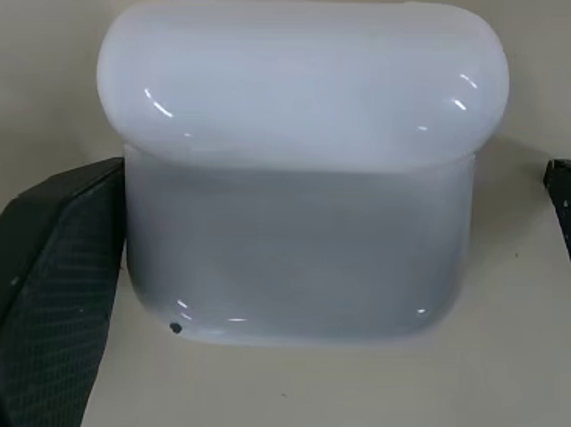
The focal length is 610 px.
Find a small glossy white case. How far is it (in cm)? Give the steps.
Position in the image: (301, 171)
Opposite edges: (126, 168), (473, 175)
Size in the image = √((473 − 126)² + (175 − 168)²) = 347 px
Physical size ≈ 4.6 cm
Depth = focal length × physical size / size in the image = 610 × 4.6 / 347 = 8.1 cm
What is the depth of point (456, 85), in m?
0.07
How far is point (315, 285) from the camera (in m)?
0.08
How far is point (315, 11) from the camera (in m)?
0.08
